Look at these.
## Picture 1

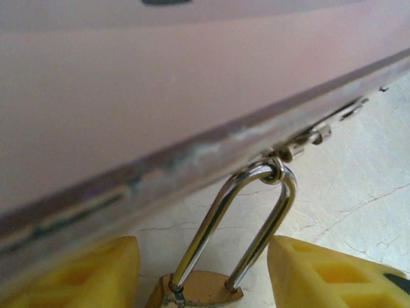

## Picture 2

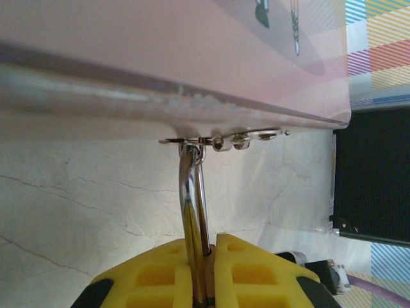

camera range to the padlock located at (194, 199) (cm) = 6
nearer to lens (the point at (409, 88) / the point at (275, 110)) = point at (275, 110)
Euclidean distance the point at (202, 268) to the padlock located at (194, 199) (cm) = 2
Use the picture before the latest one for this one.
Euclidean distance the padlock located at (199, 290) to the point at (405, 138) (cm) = 21
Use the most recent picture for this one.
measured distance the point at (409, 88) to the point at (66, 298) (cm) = 88
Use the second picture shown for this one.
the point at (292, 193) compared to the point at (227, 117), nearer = point at (227, 117)
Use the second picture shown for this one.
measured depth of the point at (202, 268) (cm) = 7
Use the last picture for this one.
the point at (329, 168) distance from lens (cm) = 58
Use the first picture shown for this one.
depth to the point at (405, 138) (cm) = 21
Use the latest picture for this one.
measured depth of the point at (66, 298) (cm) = 10
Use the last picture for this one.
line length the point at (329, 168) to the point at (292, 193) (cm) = 28
